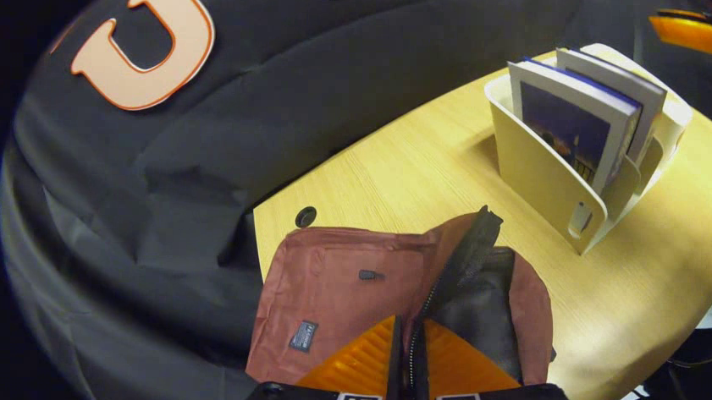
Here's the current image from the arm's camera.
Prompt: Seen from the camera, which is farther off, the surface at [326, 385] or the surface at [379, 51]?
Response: surface at [379, 51]

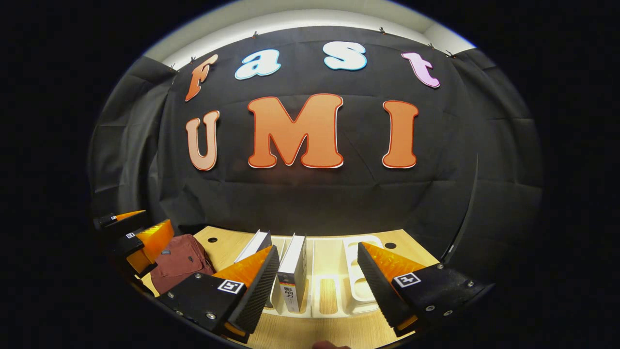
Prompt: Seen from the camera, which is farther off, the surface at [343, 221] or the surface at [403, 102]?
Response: surface at [343, 221]

